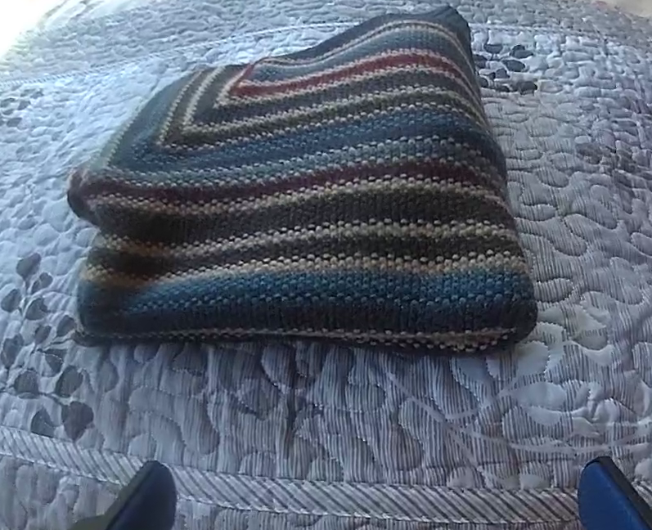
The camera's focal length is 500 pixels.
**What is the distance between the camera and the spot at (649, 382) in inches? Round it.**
9

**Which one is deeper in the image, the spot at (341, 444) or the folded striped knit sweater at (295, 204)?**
folded striped knit sweater at (295, 204)

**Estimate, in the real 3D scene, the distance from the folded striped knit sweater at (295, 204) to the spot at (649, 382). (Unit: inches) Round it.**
8

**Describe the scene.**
A folded knit item with blue, brown, cream and red stripes lies on a pale quilted cover with a stitched pattern and dark leaf designs. Two dark blue gripper tips show at the bottom edge of the photo. Brighter light comes in at the upper left.

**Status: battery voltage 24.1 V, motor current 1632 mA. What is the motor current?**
1632 mA

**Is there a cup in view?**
No, there is no cup in view.

